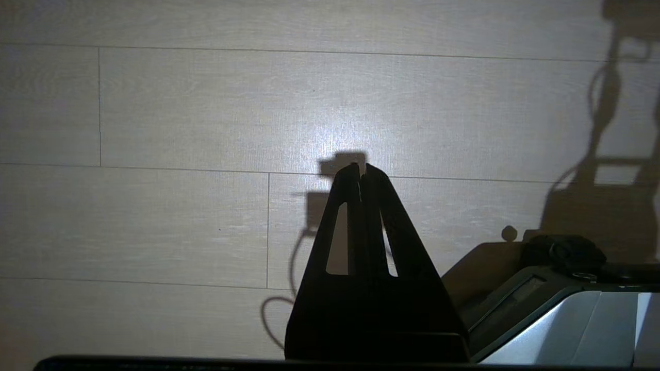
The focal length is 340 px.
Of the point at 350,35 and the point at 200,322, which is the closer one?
the point at 350,35

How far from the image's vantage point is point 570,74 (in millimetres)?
530

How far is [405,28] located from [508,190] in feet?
1.02

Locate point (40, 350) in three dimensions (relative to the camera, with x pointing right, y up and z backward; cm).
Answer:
(-51.8, -28.7, -59.3)

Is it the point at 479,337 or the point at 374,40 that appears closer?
the point at 479,337

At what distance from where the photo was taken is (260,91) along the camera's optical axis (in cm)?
54.3

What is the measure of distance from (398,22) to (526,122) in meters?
0.26

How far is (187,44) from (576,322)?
24.82 inches

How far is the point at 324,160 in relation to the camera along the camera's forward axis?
1.803 feet

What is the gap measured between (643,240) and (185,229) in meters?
0.76

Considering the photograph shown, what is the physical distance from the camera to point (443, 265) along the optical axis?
1.836 ft

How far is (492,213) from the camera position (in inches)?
21.69

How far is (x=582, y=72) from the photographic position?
52.9 centimetres

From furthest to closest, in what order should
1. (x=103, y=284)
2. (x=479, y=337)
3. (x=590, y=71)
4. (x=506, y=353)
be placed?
(x=103, y=284) > (x=590, y=71) > (x=479, y=337) > (x=506, y=353)

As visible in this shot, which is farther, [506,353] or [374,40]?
[374,40]

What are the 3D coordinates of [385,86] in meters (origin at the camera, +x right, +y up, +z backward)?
(0.088, 0.166, -0.538)

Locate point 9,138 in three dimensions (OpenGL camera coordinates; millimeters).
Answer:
(-544, 87, -562)

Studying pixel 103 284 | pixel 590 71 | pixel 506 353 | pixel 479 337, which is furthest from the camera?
pixel 103 284

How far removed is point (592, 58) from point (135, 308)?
863 millimetres

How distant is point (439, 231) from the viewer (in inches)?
21.84

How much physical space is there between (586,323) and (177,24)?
2.186 ft

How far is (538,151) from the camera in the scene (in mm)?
542

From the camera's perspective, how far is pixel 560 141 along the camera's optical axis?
54.0 cm
